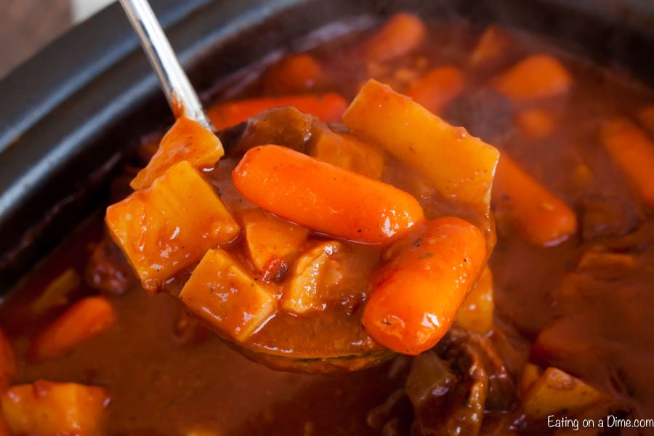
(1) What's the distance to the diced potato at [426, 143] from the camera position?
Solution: Approximately 26 cm.
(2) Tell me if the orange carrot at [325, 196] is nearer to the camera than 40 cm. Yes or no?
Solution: Yes.
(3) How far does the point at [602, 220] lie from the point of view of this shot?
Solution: Approximately 32 cm.
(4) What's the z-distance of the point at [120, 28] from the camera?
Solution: Approximately 34 cm.
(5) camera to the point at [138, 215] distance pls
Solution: Approximately 25 cm.
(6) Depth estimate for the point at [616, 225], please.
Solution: Approximately 32 cm.
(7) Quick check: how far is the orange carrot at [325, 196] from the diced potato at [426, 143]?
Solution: Approximately 3 cm.
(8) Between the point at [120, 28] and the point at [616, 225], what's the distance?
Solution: Approximately 17 cm.
